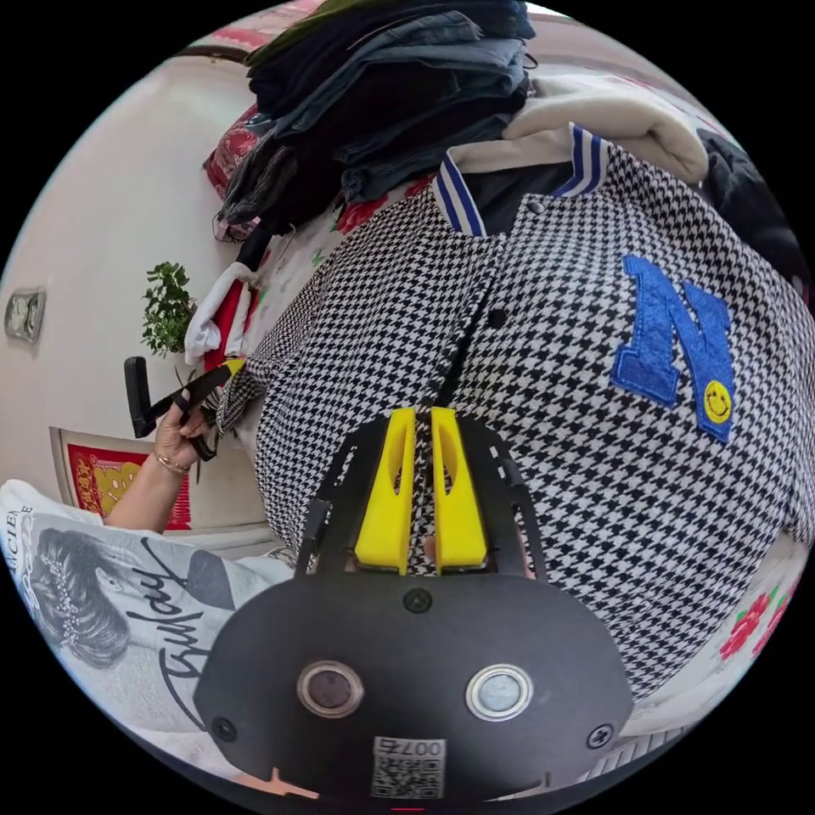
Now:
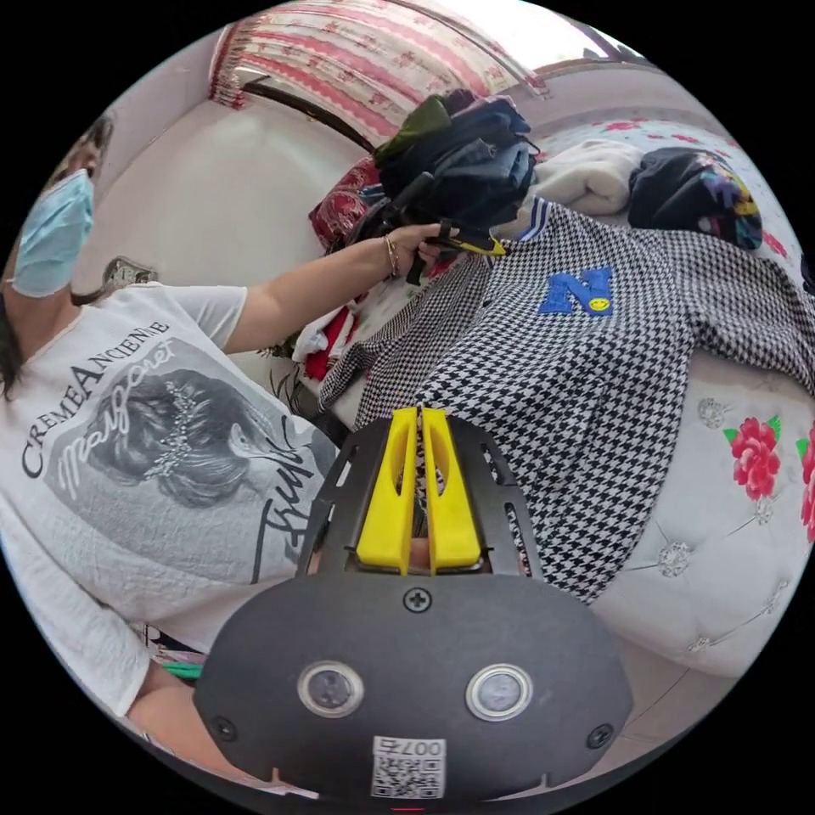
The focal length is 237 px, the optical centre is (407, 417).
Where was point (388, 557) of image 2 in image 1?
on the gripper
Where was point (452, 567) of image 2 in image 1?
on the gripper
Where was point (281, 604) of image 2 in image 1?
on the gripper
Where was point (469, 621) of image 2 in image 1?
on the gripper
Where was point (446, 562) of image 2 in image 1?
on the gripper
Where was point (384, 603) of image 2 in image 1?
on the gripper
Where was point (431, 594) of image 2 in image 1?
on the gripper
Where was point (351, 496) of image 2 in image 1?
on the gripper
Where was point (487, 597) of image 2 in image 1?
on the gripper
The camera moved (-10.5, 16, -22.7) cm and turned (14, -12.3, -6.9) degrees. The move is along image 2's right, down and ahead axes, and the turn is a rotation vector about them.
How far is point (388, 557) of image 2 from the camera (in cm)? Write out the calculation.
Match in image 1: it moves with the camera, so can't triangulate
Depth by eye ≈ 6.0 cm
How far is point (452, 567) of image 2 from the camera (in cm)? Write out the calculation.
Match in image 1: it moves with the camera, so can't triangulate
Depth by eye ≈ 5.9 cm
